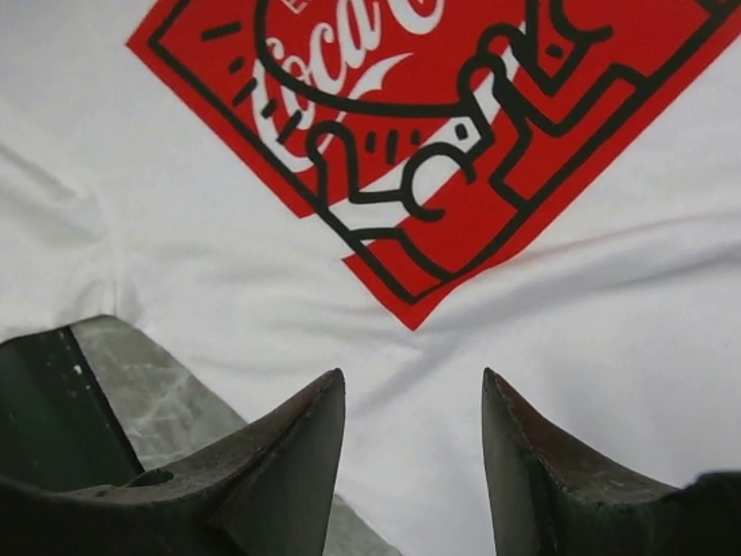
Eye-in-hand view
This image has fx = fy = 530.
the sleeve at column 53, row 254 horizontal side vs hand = left
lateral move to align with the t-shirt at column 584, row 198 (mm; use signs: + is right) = 85
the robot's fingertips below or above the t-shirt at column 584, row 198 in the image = below
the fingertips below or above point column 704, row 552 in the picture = above
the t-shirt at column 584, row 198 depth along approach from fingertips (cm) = 14
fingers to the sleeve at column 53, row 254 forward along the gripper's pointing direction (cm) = 16
